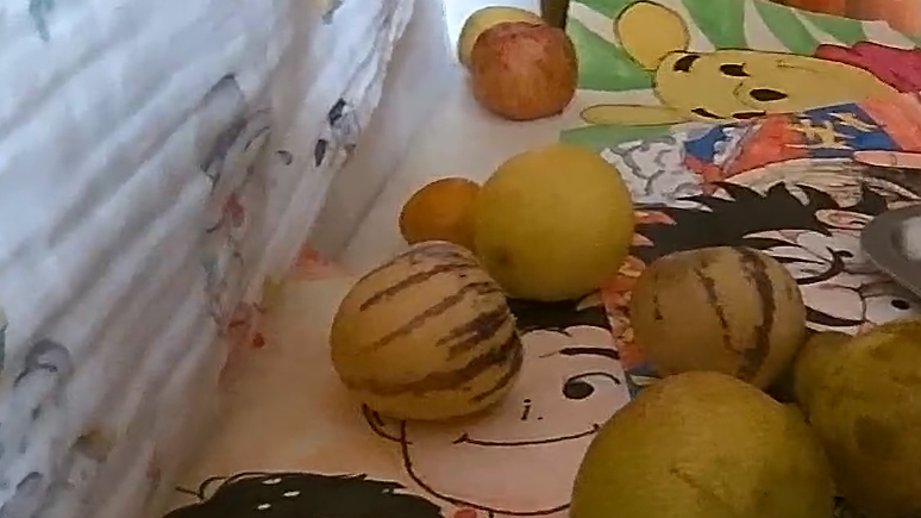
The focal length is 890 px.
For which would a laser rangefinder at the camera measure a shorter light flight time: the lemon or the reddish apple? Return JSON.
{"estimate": "the lemon"}

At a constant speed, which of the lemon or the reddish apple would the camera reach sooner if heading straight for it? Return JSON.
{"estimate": "the lemon"}

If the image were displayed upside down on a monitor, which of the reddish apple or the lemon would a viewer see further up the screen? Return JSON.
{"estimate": "the lemon"}

